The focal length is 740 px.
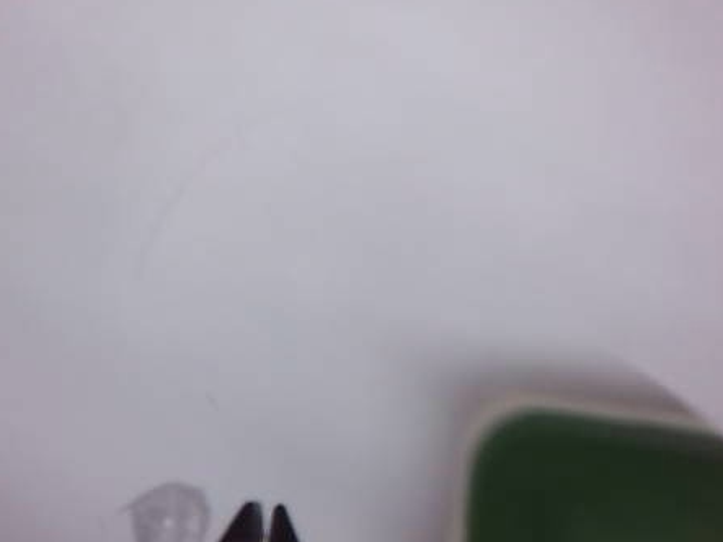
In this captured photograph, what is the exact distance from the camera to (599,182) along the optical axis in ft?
0.81

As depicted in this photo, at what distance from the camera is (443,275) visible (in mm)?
254

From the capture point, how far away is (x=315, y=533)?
0.27 m

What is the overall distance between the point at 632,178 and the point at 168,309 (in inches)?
6.41

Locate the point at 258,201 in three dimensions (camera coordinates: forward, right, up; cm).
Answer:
(25.3, -3.5, 2.4)

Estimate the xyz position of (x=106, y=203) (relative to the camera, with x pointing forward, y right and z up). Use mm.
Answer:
(255, -89, 24)

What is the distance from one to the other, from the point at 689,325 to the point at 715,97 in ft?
0.25

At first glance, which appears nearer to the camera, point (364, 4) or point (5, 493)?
point (364, 4)

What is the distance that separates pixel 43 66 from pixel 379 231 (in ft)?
0.42

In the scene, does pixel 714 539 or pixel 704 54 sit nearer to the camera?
pixel 714 539

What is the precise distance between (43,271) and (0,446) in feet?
0.22

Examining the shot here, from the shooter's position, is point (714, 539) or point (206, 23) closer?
point (714, 539)

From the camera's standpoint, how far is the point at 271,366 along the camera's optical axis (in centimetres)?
26.1

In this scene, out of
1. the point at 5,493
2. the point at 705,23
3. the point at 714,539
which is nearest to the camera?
the point at 714,539

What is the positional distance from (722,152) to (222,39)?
16.8 cm

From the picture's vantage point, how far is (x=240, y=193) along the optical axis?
9.95 inches

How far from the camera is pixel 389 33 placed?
0.24 meters

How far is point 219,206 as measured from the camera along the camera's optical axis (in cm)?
25.4

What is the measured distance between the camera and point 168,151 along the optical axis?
0.825 ft

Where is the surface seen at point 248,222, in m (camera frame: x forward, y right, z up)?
(0.254, -0.039, 0.017)

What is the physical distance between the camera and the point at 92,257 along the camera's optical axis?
10.15 inches

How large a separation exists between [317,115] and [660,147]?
113 millimetres

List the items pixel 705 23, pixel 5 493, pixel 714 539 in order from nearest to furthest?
pixel 714 539
pixel 705 23
pixel 5 493
